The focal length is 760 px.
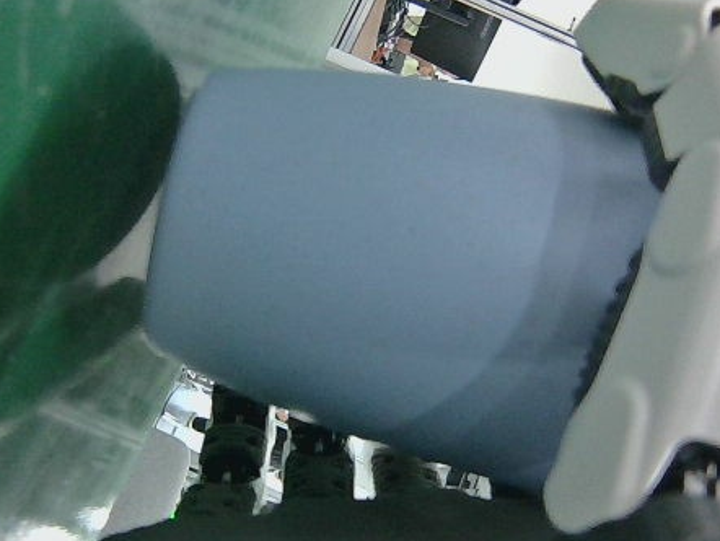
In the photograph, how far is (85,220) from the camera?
0.123 meters

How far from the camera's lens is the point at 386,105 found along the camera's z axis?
12.6cm

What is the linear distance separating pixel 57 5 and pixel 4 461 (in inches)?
3.27

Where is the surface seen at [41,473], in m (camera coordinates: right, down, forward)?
(-0.067, 0.043, 0.155)

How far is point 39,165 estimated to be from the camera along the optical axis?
0.101 m

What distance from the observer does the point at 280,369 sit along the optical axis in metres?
0.129

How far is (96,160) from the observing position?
0.117m

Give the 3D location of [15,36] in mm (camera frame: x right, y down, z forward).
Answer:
(-38, -26, 84)

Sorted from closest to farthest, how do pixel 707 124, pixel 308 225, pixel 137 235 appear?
pixel 707 124 < pixel 308 225 < pixel 137 235

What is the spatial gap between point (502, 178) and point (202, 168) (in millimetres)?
48

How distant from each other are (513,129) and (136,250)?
80 millimetres

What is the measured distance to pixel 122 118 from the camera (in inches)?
4.73

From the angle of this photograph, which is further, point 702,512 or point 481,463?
point 481,463

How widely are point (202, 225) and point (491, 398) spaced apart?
54 mm

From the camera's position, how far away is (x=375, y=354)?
12.2 cm

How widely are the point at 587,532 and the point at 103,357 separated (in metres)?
0.117

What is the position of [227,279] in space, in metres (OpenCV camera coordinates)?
(-0.022, 0.001, 0.123)

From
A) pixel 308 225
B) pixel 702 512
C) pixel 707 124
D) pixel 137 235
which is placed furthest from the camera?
pixel 137 235

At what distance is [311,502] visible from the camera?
109 mm

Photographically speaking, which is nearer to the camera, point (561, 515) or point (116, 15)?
point (561, 515)

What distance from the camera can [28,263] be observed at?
0.359 feet

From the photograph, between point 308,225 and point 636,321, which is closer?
point 636,321
